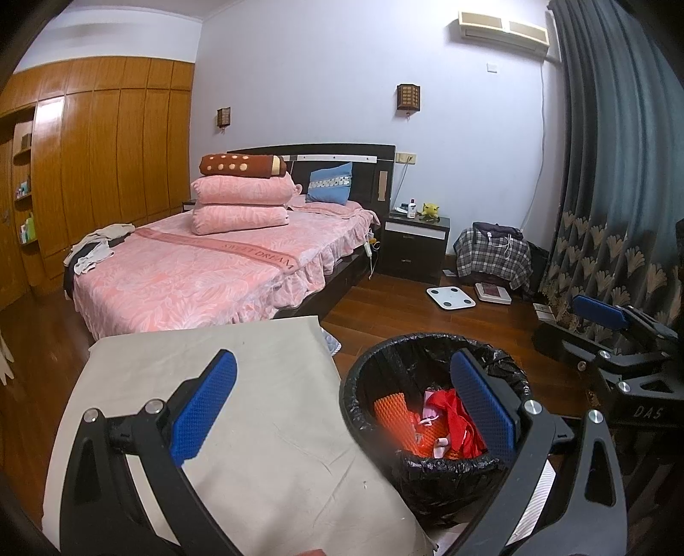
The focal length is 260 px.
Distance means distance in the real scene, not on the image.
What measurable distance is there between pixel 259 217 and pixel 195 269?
2.043 ft

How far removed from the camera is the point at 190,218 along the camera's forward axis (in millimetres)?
1834

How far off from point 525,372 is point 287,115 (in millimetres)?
2890

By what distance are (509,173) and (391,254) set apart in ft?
4.035

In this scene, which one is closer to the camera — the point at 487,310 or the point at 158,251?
the point at 158,251

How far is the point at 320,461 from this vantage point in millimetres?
294

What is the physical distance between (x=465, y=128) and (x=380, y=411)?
7.134 feet

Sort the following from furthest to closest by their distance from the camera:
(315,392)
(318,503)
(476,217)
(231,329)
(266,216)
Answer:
(476,217) > (266,216) > (231,329) > (315,392) > (318,503)

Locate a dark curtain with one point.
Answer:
(620, 192)

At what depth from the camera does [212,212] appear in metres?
1.354

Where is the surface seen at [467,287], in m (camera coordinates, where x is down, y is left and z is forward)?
(0.052, -0.966, 1.917)

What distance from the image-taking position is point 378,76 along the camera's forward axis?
1.803m

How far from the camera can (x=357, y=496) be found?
247mm

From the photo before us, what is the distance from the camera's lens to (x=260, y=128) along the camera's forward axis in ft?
7.953

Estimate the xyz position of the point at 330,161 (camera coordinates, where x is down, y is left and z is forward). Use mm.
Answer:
(-1089, 128, 2225)

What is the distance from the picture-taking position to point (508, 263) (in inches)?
68.76

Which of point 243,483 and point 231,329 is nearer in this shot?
point 243,483

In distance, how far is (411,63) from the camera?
1.654 meters
